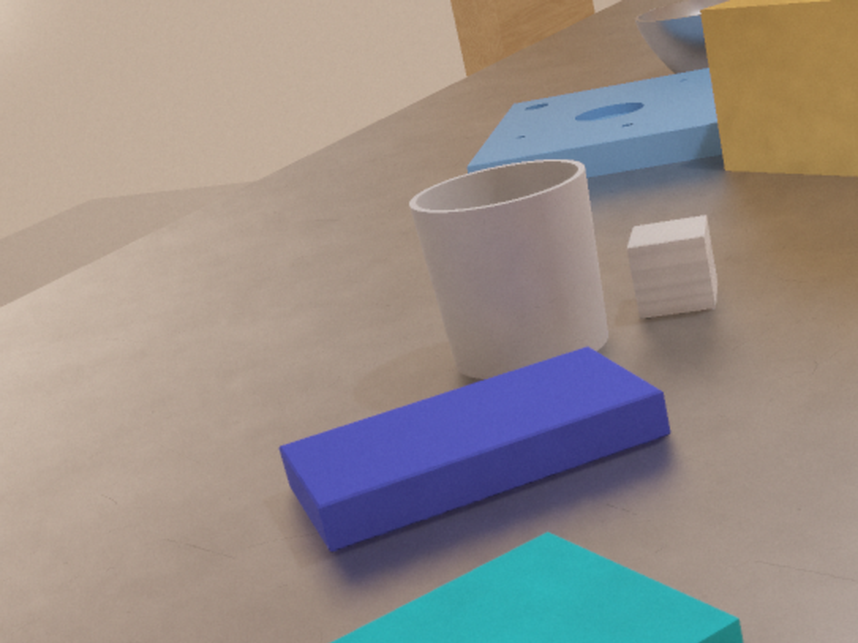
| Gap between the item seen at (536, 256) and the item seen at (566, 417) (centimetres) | 3 |
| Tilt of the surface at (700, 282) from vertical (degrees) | 0 |
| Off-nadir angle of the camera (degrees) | 73 |
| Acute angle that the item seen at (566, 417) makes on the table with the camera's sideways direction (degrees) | 17 |
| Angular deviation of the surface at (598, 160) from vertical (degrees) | 0 |
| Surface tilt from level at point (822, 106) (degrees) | 90 |
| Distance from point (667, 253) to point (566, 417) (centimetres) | 14 |
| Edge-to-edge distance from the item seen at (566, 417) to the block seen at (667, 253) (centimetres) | 7 |
